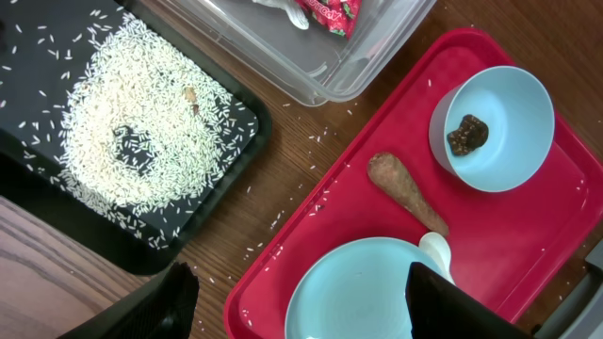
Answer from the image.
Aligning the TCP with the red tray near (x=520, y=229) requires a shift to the right.
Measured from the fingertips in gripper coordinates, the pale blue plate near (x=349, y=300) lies 2.1 inches to the right, 8.0 inches down and 6.6 inches forward.
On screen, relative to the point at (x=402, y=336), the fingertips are higher.
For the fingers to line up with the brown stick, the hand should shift 3.4 inches to the right.
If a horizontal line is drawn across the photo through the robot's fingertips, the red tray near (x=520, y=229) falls above it.
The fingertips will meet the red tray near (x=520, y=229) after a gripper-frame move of 10.3 inches to the right, 6.0 inches down and 8.9 inches forward.
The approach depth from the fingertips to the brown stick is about 7.5 inches.
